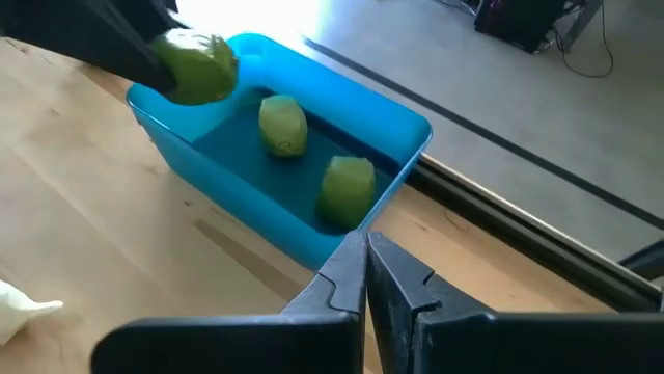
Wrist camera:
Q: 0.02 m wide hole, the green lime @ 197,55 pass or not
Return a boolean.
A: False
